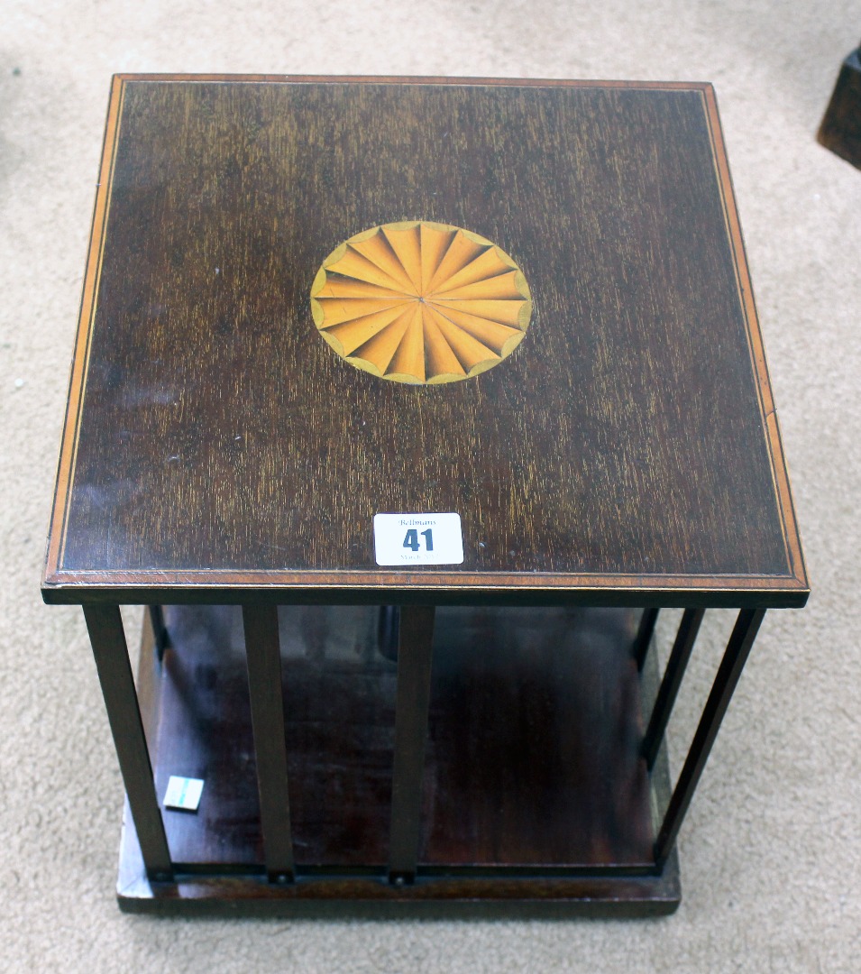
Query: In the real world, how wide is the inlaid fan medallion?
Result: Around 11.4cm across.
Query: how wide the vertical wooden slat at 410,739 is?
Result: It measures about 1.6cm.
Query: What does the revolving bookcase measure across?
Result: roughly 38.2cm
Query: What's your best estimate of how long the square wooden base is?
Result: 30.1cm, roughly.
Query: Say the depth of the revolving bookcase.
Result: Around 110.9cm.
